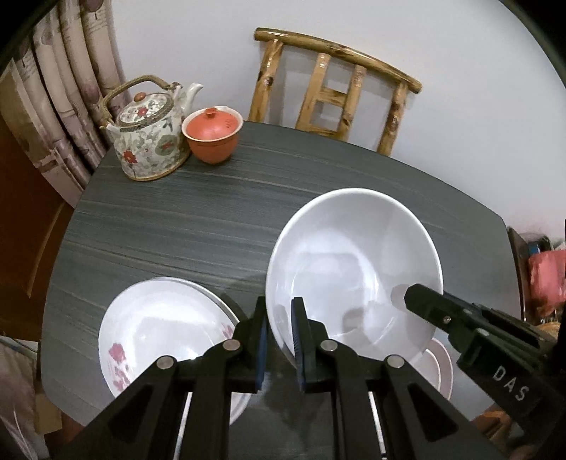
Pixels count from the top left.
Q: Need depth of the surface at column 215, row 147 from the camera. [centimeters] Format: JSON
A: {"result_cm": 26.7}
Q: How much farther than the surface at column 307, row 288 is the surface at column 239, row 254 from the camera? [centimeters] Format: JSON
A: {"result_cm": 12.2}
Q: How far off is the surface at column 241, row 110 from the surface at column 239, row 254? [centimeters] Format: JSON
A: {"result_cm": 50.5}
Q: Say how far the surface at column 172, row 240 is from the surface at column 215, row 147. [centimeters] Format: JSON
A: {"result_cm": 13.8}
